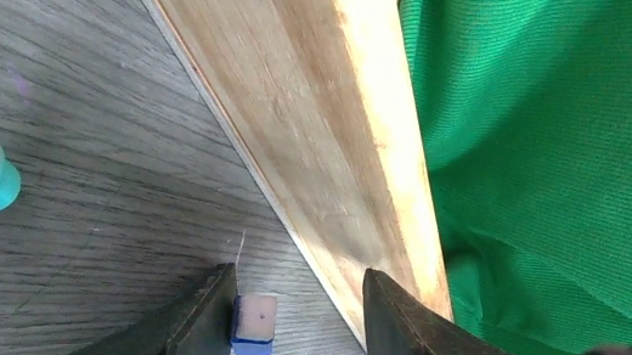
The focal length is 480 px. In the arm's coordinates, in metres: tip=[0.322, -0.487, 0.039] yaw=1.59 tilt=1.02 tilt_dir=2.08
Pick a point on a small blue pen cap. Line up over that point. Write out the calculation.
Small blue pen cap: at (255, 326)
Where the gripper would land: (248, 258)
Gap right in the image ≈ -0.019 m
Gap up in the image ≈ -0.008 m
Image right, in the arm's axes = (cos(yaw), sin(yaw)) = (cos(1.59), sin(1.59)) = (-0.019, 1.000)
Image up, in the arm's axes = (-sin(yaw), cos(yaw)) = (-1.000, -0.019)
Move = gap right · image right + gap up · image up = -0.019 · (-0.019, 1.000) + (-0.008) · (-1.000, -0.019) = (0.008, -0.019) m
Goal = tip + move = (0.322, -0.487) + (0.008, -0.019) = (0.330, -0.506) m
Length of the move = √(0.008² + (-0.019)²) = 0.021 m
Lined up to begin with (within 0.02 m)? 0.021 ≥ 0.02, so no
